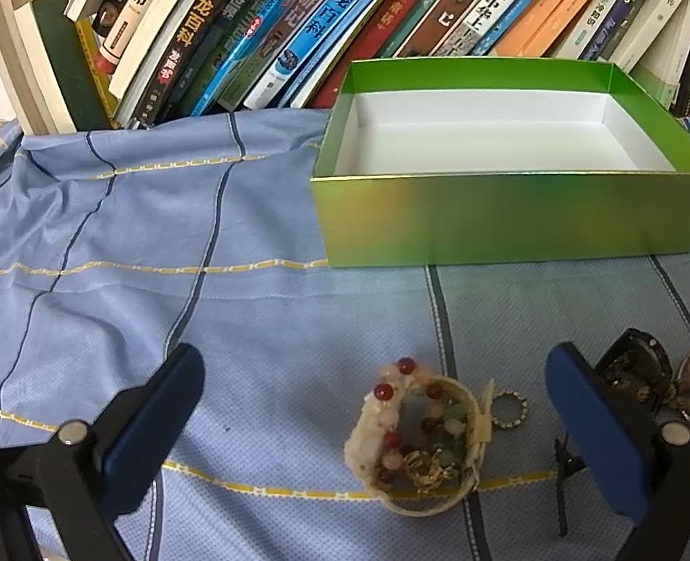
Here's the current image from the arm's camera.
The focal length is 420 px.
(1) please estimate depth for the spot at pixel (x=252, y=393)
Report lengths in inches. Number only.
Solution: 8.9
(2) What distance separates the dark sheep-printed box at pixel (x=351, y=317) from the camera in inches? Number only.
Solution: Not visible.
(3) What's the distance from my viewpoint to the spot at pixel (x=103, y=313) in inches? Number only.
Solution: 11.1
